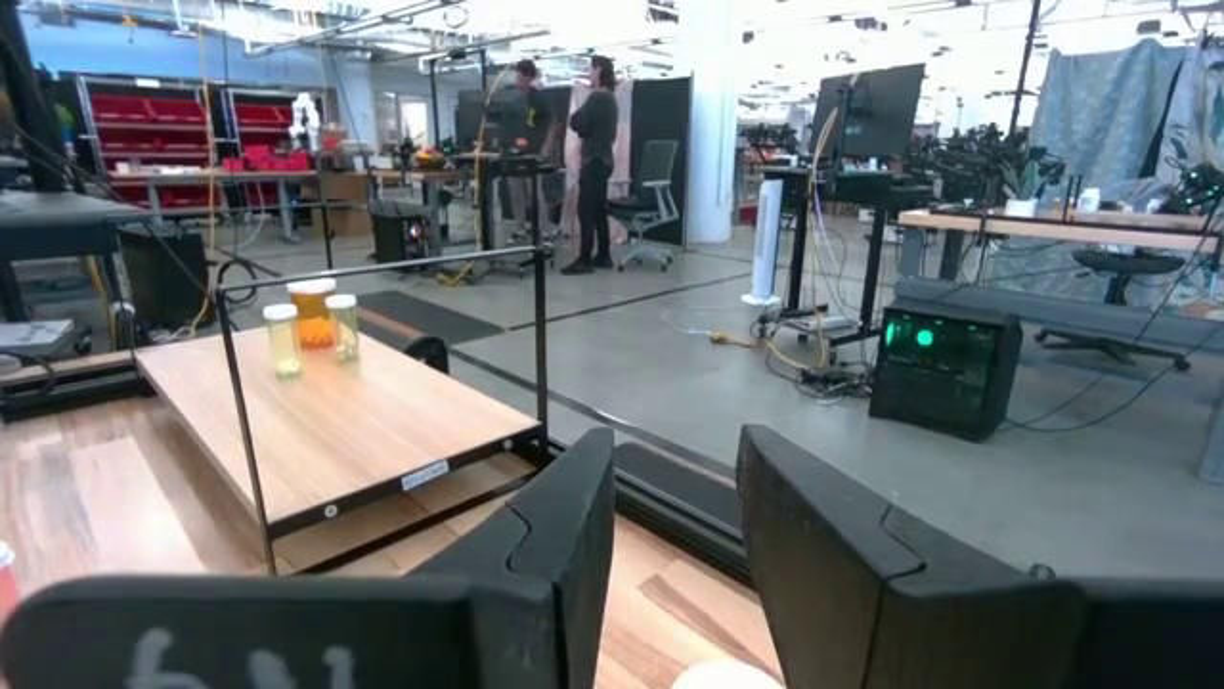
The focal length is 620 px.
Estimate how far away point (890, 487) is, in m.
2.148
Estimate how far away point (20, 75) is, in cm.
116.9
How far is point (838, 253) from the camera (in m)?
4.455
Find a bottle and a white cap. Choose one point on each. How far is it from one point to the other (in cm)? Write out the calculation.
Bottle: at (341, 303), depth: about 58.8 cm
White cap: at (278, 312), depth: about 57.6 cm
Offset across the image: about 5.5 cm
Depth offset = 58.8 - 57.6 = 1.2 cm
Distance = sqrt(offset across the image^2 + depth offset^2) = sqrt(5.5^2 + 1.2^2) = 5.6 cm
